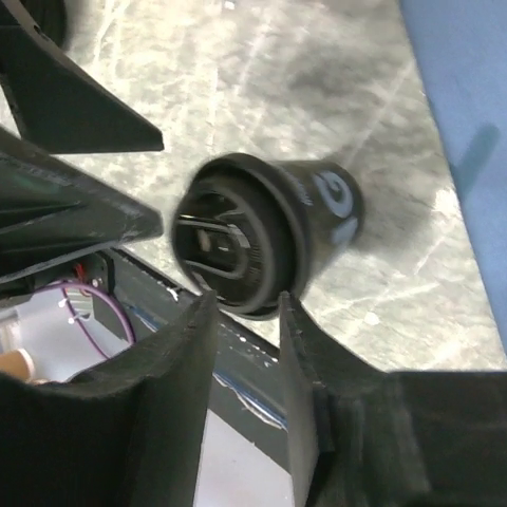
Prompt: How far forward is the blue cloth at 505,63, measured from the fingertips along where the gripper points in cm? Just the number.
Response: 11.1

Prompt: so is the blue cloth at 505,63 left of the tool tip or what
Response: No

